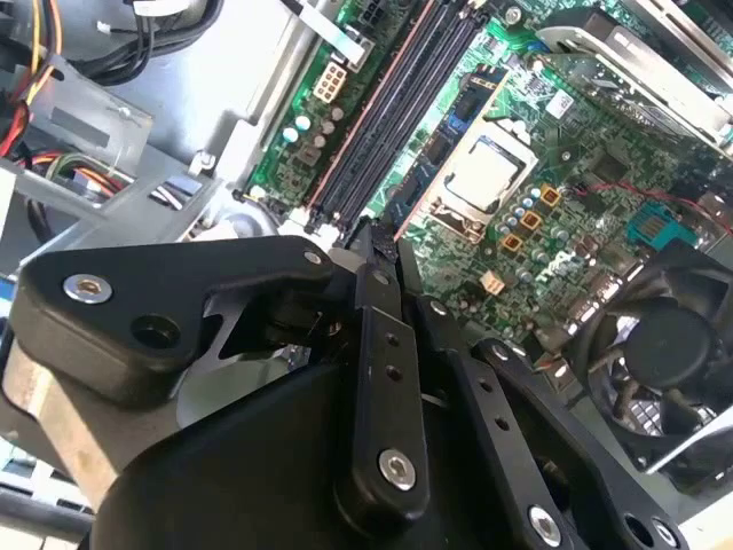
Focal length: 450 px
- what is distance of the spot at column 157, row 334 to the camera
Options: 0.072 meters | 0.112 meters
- 0.072 meters
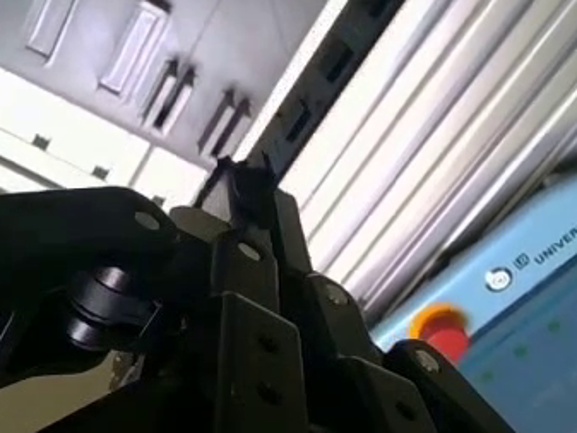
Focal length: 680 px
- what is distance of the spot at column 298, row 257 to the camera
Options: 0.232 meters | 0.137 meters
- 0.137 meters
